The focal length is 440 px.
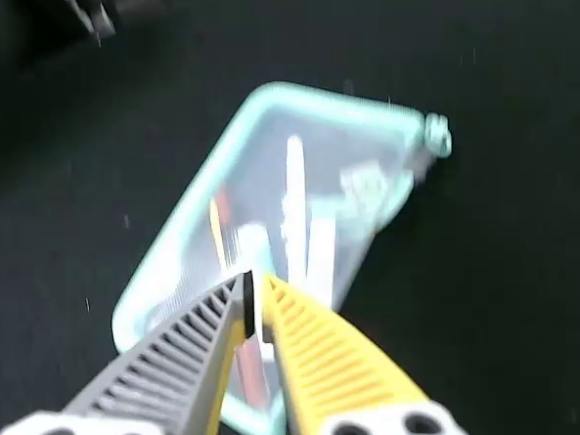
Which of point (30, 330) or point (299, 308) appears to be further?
point (30, 330)

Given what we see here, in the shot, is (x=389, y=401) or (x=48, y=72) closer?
(x=389, y=401)

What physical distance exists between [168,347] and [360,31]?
326 mm

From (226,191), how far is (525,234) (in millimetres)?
197

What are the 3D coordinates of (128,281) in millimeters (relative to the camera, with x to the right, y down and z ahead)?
(-108, 43, 296)

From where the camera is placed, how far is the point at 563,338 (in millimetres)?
263

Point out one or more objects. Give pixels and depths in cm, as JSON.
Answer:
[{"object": "pouch", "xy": [295, 209], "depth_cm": 30.1}]

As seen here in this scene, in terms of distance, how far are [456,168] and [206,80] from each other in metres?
0.198

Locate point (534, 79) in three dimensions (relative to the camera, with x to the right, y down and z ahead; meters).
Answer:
(0.176, -0.100, 0.328)

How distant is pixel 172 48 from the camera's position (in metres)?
0.364

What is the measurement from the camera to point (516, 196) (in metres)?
0.297

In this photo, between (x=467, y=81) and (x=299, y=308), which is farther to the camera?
(x=467, y=81)

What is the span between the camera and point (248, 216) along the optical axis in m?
0.302

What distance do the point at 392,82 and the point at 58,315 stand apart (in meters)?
0.288

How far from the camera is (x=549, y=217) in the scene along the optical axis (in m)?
0.290

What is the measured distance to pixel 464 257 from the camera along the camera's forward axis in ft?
0.933

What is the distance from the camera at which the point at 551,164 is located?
30.3 centimetres

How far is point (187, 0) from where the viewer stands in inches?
15.00
